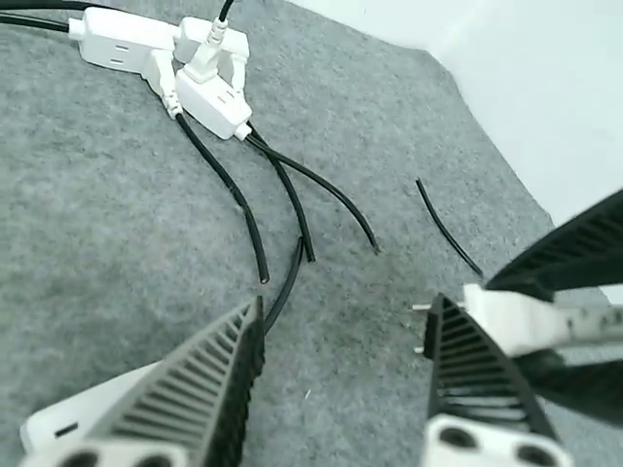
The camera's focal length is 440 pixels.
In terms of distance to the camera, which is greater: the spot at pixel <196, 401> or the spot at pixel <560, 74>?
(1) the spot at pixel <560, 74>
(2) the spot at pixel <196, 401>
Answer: 1
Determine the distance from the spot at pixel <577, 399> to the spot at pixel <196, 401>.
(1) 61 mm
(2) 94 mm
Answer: 2
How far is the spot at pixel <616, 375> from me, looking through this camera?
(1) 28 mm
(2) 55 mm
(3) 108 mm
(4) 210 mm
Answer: 3
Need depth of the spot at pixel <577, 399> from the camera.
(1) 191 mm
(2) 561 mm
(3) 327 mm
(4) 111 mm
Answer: 4
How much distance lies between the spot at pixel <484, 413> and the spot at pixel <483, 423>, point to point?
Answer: 3 mm.
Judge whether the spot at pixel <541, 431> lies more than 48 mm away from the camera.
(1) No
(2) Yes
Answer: 2
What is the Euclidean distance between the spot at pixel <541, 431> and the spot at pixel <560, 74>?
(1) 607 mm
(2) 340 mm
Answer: 1
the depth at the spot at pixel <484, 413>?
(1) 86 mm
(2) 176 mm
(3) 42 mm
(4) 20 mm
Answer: 1
